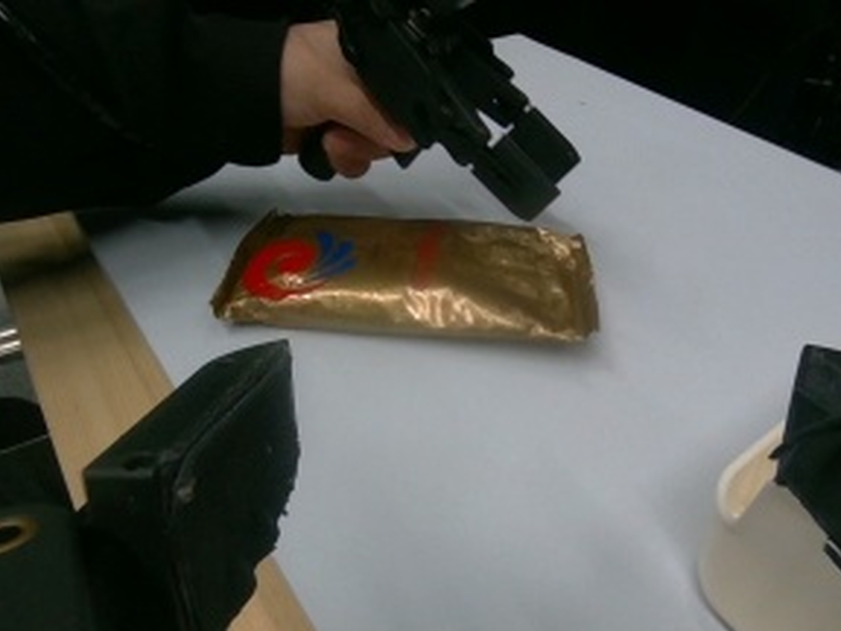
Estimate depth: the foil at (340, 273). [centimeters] 33.1 cm
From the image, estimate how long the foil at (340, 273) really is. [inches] 7.8 in
